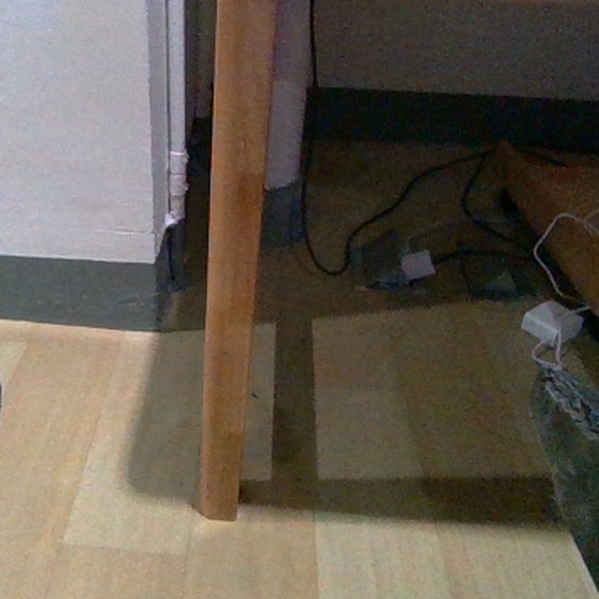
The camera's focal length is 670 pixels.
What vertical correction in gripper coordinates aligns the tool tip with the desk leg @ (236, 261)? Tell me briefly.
Move the gripper 19.1 centimeters down.

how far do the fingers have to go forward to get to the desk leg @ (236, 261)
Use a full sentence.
Only counting the approach direction, the desk leg is forward of the fingertip plane by 34.9 centimeters.

